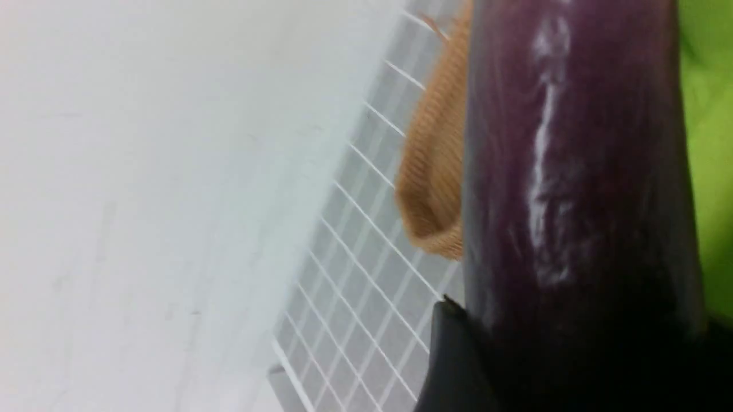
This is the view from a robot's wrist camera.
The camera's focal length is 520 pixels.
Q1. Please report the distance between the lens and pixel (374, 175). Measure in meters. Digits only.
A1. 0.496

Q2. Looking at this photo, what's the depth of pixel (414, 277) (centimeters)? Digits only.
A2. 45.7

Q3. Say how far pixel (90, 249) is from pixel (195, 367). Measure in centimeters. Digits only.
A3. 20.8

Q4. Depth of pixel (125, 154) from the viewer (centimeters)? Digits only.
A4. 37.8

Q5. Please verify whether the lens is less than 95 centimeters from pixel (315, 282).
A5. yes

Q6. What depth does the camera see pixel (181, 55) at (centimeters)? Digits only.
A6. 36.3

